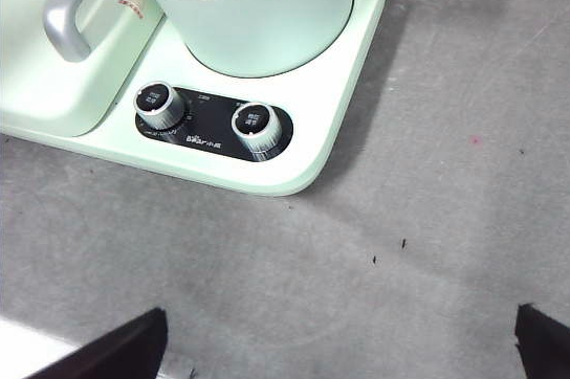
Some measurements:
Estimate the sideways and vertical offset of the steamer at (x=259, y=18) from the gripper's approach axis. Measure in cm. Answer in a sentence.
It's 5.8 centimetres to the left and 7.7 centimetres up.
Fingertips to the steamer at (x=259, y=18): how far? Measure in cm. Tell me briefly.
roughly 27.3 centimetres
